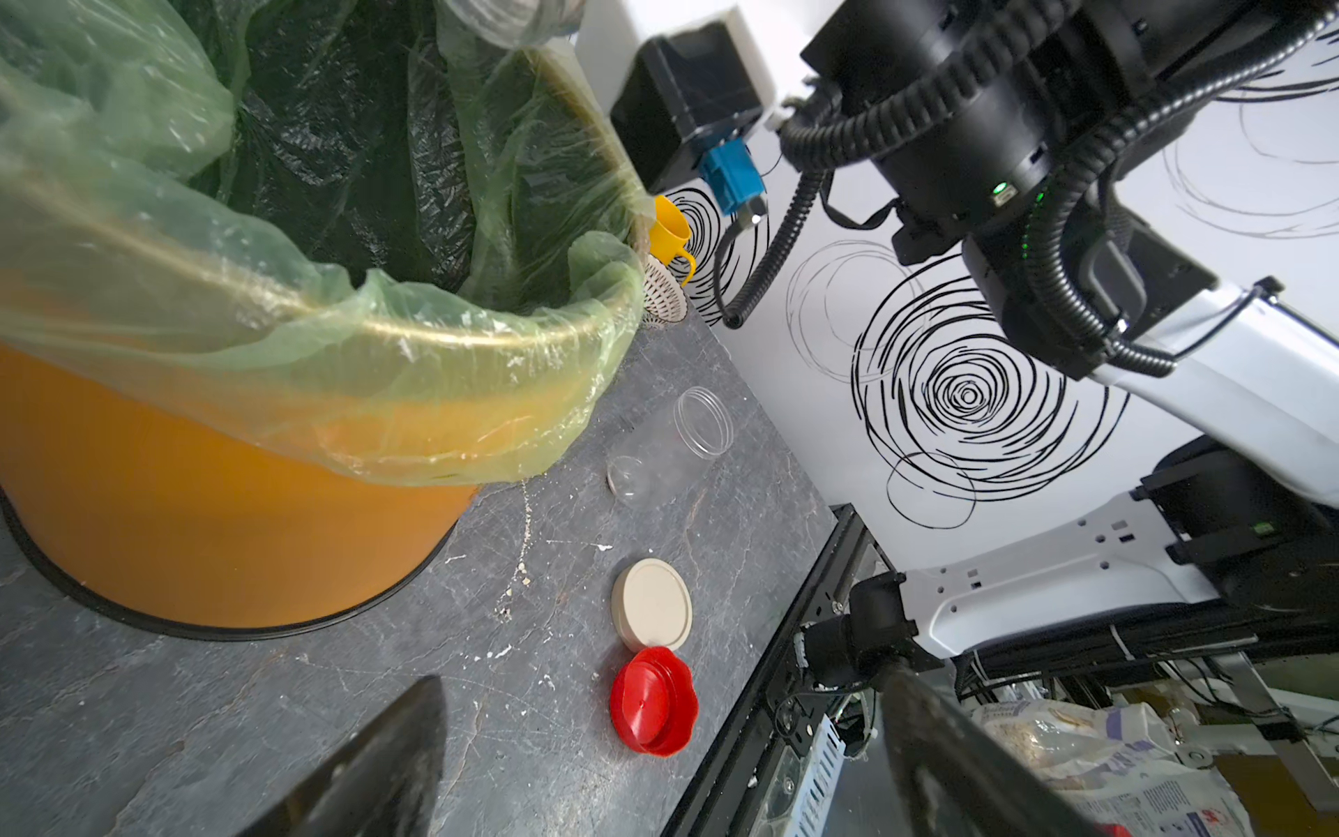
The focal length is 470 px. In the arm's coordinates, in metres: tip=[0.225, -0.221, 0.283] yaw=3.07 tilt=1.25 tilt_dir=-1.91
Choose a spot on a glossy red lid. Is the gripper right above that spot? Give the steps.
Glossy red lid: at (653, 699)
Spot straight below the gripper: (363, 781)
Gap right in the picture ≈ 0.199 m
Gap up in the picture ≈ 0.060 m
Picture right, in the arm's axes = (cos(yaw), sin(yaw)) = (cos(3.07), sin(3.07)) = (-0.997, 0.072)
Picture up, in the arm's axes = (-sin(yaw), cos(yaw)) = (-0.072, -0.997)
Move = gap right × picture right + gap up × picture up = 0.199 × (-0.997, 0.072) + 0.060 × (-0.072, -0.997) = (-0.203, -0.045) m
Target = tip + move = (0.225, -0.221) + (-0.203, -0.045) = (0.022, -0.266) m
Length of the move = √((-0.203)² + (-0.045)²) = 0.208 m
Lined up (within 0.02 m)? 0.208 ≥ 0.02, so no
